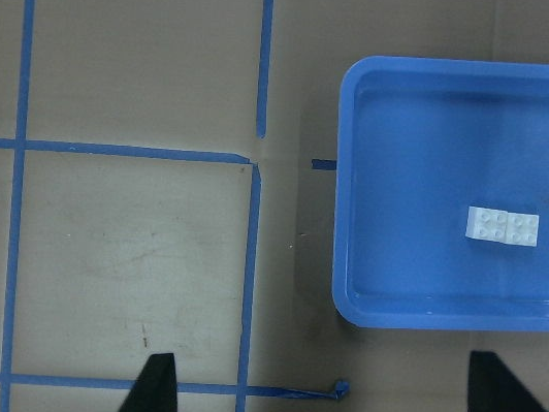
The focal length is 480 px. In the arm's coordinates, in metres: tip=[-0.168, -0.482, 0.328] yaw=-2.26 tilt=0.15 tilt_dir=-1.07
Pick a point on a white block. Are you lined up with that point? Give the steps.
White block: at (487, 224)
Where the gripper would land: (285, 248)
Error right in the picture ≈ 0.207 m
Error up in the picture ≈ 0.021 m
Picture right, in the arm's axes = (cos(yaw), sin(yaw)) = (cos(-2.26), sin(-2.26)) = (-0.636, -0.772)
Picture up, in the arm's axes = (-sin(yaw), cos(yaw)) = (0.772, -0.636)
Move = error right · picture right + error up · picture up = 0.207 · (-0.636, -0.772) + 0.021 · (0.772, -0.636) = (-0.115, -0.173) m
Target = tip + move = (-0.168, -0.482) + (-0.115, -0.173) = (-0.283, -0.655) m
Length of the move = √((-0.115)² + (-0.173)²) = 0.208 m
Lined up (within 0.02 m)? 0.208 ≥ 0.02, so no
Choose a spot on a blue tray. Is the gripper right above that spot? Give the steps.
Blue tray: at (442, 137)
Where the gripper would land: (285, 248)
Error right in the picture ≈ 0.169 m
Error up in the picture ≈ 0.113 m
Picture right, in the arm's axes = (cos(yaw), sin(yaw)) = (cos(-2.26), sin(-2.26)) = (-0.636, -0.772)
Picture up, in the arm's axes = (-sin(yaw), cos(yaw)) = (0.772, -0.636)
Move = error right · picture right + error up · picture up = 0.169 · (-0.636, -0.772) + 0.113 · (0.772, -0.636) = (-0.020, -0.202) m
Target = tip + move = (-0.168, -0.482) + (-0.020, -0.202) = (-0.188, -0.684) m
Length of the move = √((-0.020)² + (-0.202)²) = 0.203 m
Lined up (within 0.02 m)? 0.203 ≥ 0.02, so no
